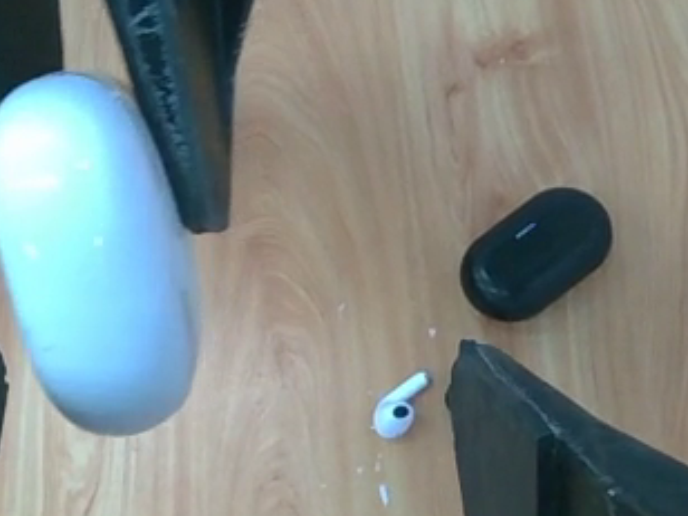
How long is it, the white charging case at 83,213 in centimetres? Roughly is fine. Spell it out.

Five centimetres.

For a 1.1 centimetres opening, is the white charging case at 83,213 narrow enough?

No.

